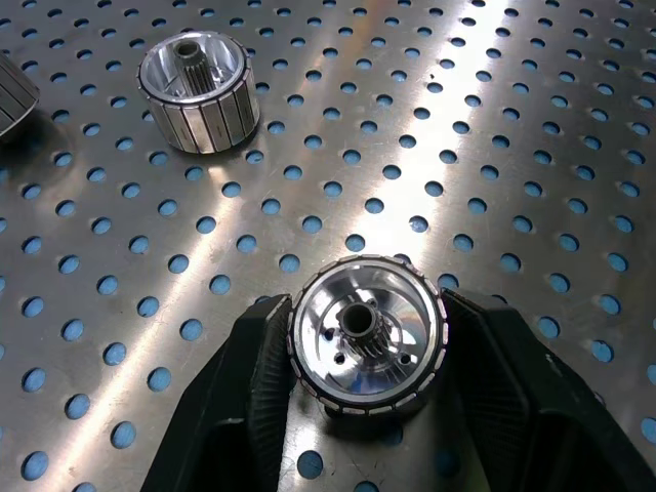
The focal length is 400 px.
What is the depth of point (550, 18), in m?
0.18
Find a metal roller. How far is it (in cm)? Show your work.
Position in the image: (195, 79)
Edges: (178, 35), (224, 148)
Span in the image = sqrt((224 - 178)^2 + (148 - 35)^2) = 122 px
Real span: about 3.9 cm
Depth = focal length * real span / span in the image = 400 * 3.9 / 122 = 12.8 cm
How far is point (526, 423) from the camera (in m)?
0.06
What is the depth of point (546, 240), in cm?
12.4
